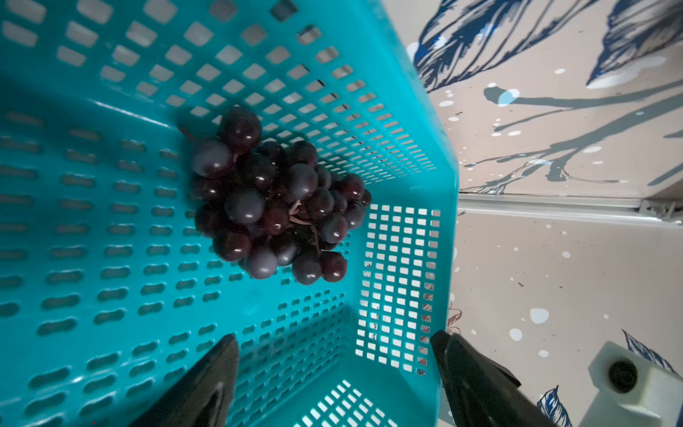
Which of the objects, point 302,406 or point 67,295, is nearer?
point 67,295

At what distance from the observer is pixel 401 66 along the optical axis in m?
0.10

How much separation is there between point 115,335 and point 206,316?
0.135 ft

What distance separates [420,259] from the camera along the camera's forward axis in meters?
0.26

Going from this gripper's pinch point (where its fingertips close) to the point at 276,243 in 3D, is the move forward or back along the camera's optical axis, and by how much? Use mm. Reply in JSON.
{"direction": "forward", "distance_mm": 43}

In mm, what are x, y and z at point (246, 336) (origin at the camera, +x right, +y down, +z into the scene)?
(-66, 84, 168)

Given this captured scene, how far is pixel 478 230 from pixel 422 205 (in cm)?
44.1

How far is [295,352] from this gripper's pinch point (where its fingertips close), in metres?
0.14

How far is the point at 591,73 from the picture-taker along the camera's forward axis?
8.20 inches

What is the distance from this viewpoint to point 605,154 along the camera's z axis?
33.4 centimetres

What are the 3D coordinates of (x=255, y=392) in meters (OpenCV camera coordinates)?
(-0.063, 0.128, 0.179)

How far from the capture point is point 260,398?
18.5 centimetres

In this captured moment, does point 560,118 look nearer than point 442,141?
No

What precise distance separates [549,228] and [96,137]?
724 millimetres

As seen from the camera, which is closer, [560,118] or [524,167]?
[560,118]

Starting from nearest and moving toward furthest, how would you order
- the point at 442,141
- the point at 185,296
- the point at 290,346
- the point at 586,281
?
the point at 185,296 < the point at 442,141 < the point at 290,346 < the point at 586,281

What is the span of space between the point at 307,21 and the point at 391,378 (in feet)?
1.00

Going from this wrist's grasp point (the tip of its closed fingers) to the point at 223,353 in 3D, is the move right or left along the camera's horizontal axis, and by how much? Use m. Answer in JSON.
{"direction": "left", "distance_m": 0.041}

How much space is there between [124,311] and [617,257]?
29.17 inches

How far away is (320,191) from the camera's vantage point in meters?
0.14

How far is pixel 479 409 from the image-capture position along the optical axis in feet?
0.25

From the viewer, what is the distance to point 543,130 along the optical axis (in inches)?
11.90

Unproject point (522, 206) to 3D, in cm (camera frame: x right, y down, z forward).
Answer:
(42.7, -0.5, 56.2)

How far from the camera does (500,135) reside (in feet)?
1.08

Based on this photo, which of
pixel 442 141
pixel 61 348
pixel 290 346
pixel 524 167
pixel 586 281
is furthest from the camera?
pixel 586 281

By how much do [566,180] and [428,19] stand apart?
0.45 m

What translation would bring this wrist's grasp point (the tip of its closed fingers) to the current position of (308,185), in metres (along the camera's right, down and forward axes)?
(-0.017, -0.062, 0.033)
